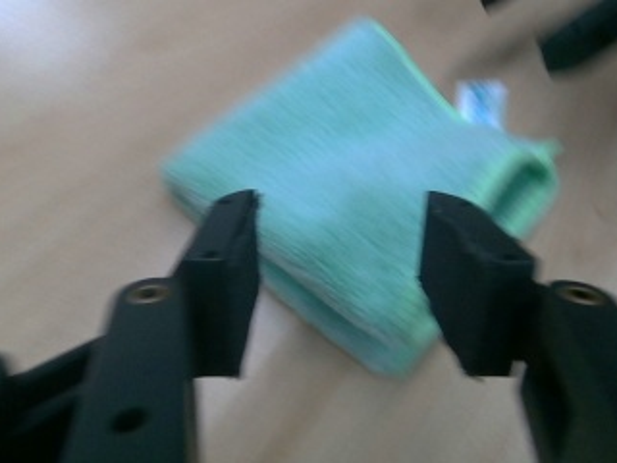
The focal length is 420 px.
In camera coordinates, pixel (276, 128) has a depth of 19 cm.
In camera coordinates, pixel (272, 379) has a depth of 16 cm.
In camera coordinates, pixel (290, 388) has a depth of 16 cm.
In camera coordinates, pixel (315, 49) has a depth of 23 cm.
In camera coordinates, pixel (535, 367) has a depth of 7 cm.
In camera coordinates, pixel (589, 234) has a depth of 20 cm.
